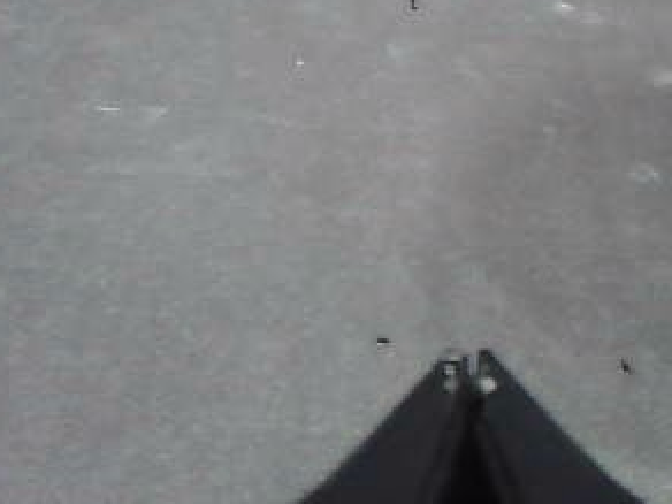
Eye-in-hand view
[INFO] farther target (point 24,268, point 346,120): point 346,120
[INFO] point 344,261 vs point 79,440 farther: point 344,261
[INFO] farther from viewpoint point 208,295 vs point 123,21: point 123,21
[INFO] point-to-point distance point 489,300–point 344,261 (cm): 5
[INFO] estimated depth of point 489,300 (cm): 33
